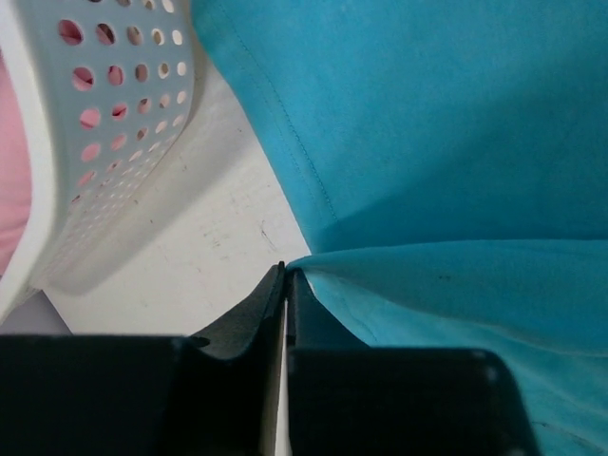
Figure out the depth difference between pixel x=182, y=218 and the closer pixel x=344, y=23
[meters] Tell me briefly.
0.080 meters farther.

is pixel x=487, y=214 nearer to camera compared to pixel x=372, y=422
no

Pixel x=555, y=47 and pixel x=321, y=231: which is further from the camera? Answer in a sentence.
Pixel x=321, y=231 lies farther out.

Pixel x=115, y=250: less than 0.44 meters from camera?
yes

